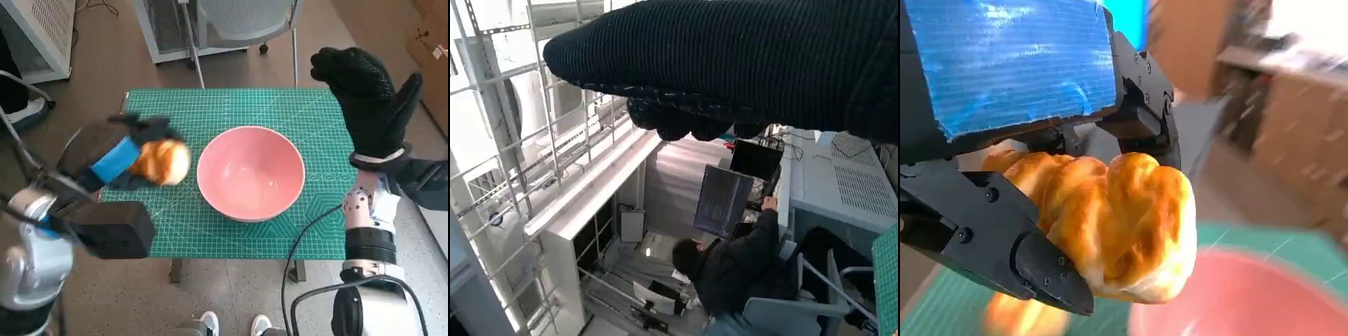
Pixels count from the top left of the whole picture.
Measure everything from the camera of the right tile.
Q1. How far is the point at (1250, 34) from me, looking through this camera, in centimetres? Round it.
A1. 258 centimetres

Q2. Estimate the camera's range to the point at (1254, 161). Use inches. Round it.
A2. 96 inches

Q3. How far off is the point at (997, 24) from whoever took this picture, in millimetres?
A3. 59 millimetres

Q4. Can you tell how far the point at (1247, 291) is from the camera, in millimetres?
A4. 317 millimetres

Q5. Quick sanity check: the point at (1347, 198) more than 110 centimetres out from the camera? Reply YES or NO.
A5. YES

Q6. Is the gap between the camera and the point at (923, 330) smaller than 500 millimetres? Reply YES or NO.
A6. YES

